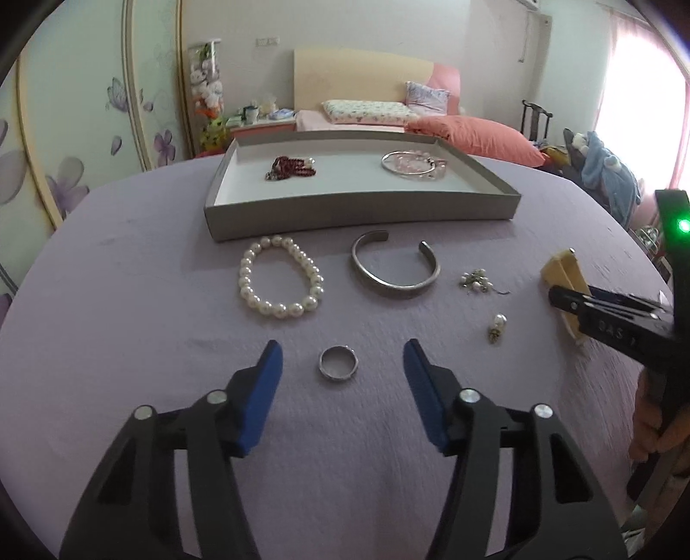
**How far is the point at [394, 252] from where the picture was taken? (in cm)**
20.8 centimeters

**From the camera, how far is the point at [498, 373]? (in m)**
0.138 meters

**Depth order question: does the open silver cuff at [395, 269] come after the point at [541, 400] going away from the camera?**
yes

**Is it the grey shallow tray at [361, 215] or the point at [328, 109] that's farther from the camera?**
the point at [328, 109]

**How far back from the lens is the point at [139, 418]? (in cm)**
5.5 centimeters

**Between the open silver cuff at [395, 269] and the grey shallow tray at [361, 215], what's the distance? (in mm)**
57 millimeters

